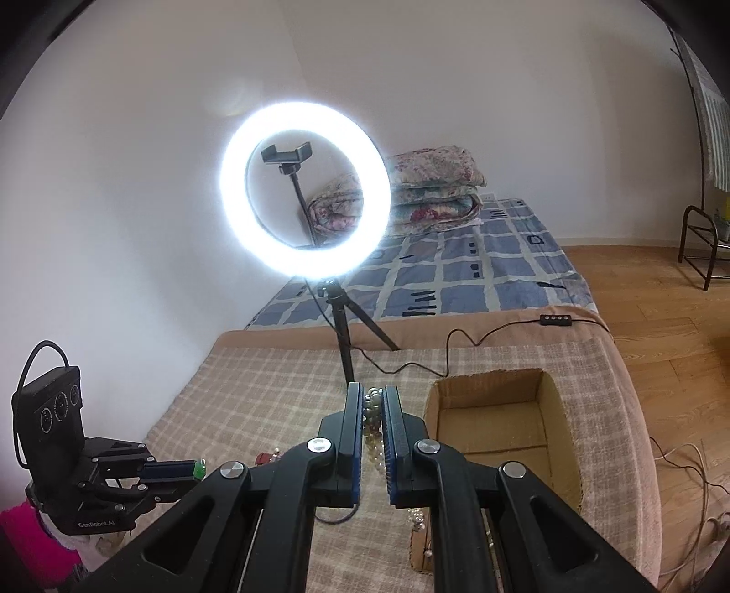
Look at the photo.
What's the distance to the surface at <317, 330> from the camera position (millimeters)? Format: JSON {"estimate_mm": 687}
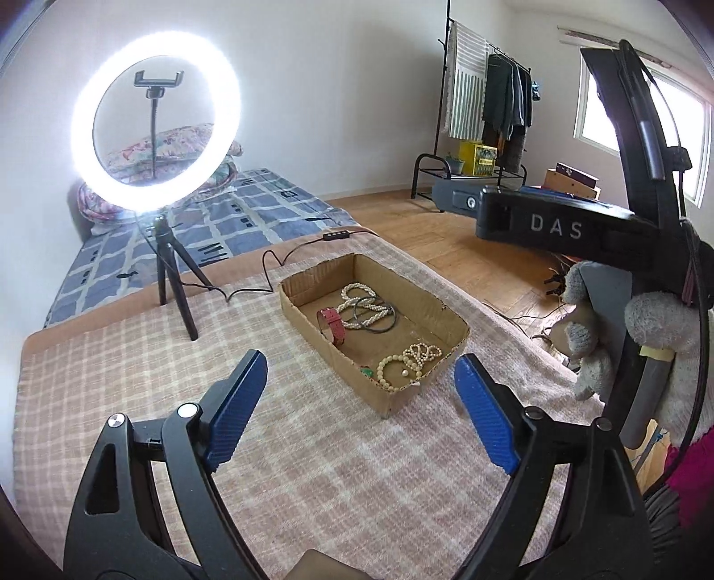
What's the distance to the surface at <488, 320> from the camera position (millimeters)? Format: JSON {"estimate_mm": 451}
